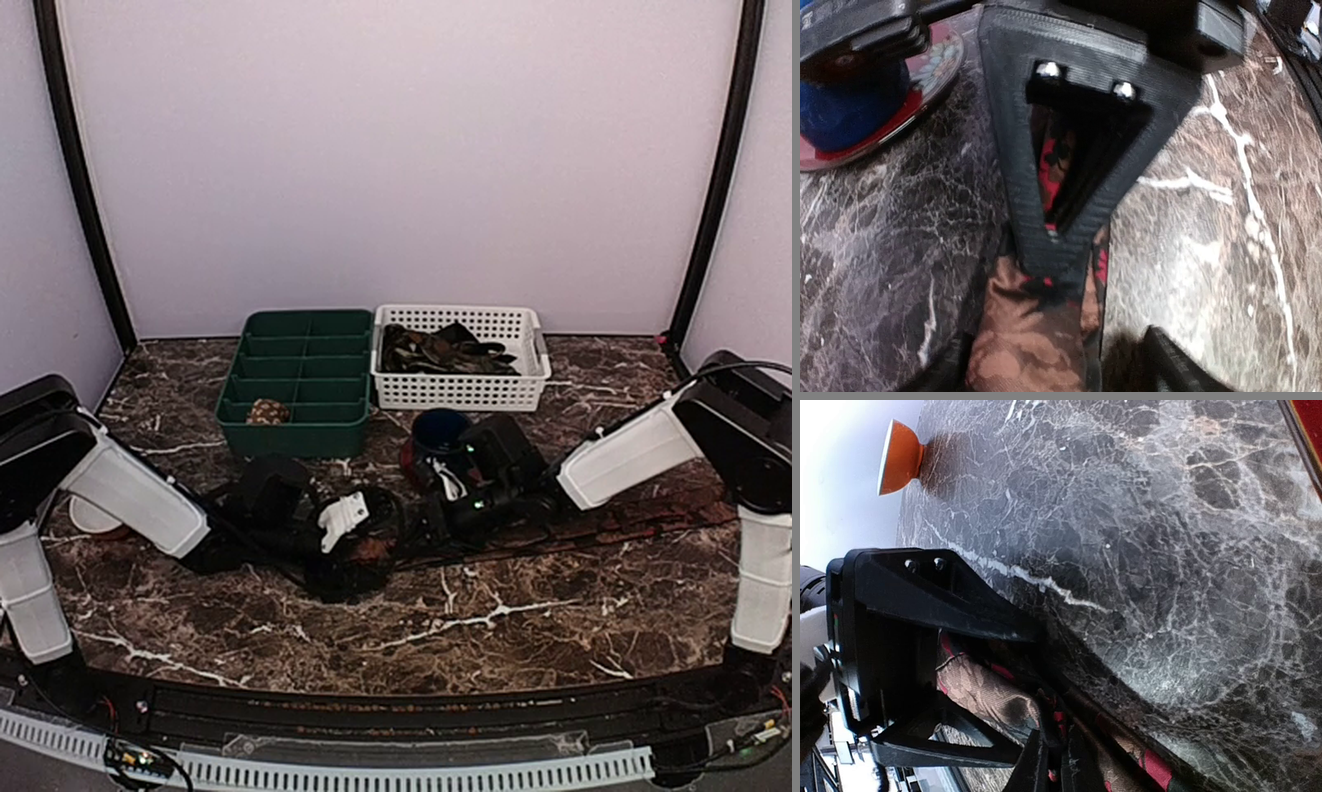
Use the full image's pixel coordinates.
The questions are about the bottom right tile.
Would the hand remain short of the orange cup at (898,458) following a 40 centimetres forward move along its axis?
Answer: nope
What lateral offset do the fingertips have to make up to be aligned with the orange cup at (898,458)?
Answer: left by 0.209 metres
